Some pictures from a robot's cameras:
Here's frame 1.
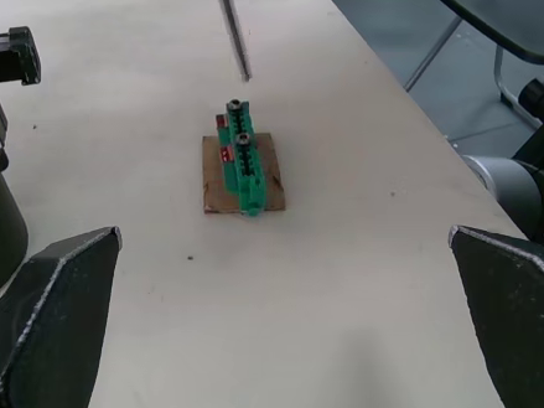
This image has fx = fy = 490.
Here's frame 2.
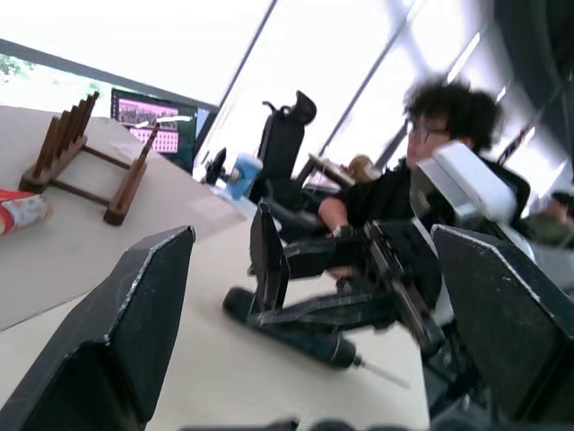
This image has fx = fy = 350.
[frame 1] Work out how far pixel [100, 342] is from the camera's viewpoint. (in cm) 8.7
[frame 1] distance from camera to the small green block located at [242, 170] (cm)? 16.1
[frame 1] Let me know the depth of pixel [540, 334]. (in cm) 7.2
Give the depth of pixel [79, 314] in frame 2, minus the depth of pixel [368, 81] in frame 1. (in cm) -16.2
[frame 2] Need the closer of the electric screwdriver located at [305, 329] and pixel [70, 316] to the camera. pixel [70, 316]
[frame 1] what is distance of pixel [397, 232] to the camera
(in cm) 16.0
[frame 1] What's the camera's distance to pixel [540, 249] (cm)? 8.0
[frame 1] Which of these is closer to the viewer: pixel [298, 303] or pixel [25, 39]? pixel [25, 39]
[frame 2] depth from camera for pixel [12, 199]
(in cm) 34.9
